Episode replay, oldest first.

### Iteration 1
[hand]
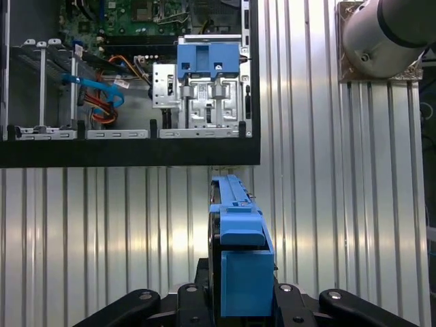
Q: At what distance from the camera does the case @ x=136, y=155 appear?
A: 0.347 meters
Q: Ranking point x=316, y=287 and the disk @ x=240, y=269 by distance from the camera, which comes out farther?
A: point x=316, y=287
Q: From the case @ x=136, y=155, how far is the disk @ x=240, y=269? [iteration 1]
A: 0.273 meters

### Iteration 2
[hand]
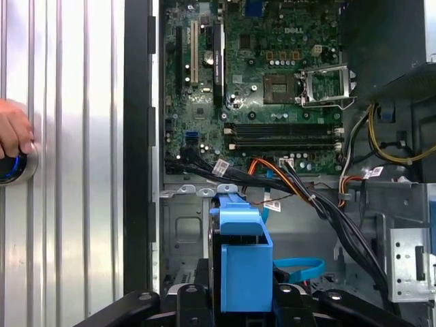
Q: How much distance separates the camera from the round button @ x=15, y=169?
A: 0.357 meters
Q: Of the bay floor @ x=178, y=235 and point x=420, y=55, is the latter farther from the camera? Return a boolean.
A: false
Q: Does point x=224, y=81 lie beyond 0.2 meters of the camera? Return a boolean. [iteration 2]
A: true

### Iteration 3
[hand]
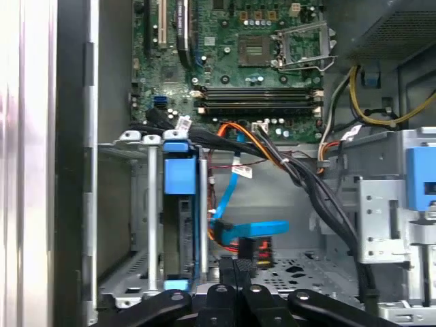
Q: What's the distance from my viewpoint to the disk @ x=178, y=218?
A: 0.204 meters
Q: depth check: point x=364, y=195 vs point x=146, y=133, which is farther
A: point x=146, y=133
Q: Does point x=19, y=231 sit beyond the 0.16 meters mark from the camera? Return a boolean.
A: true
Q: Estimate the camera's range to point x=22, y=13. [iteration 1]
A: 0.391 meters
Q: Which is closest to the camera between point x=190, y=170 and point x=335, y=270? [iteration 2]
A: point x=190, y=170
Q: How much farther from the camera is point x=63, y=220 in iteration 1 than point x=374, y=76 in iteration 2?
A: 0.206 meters
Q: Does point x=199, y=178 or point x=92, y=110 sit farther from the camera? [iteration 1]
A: point x=199, y=178
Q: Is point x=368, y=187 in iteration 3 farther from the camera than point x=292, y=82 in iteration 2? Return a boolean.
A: false
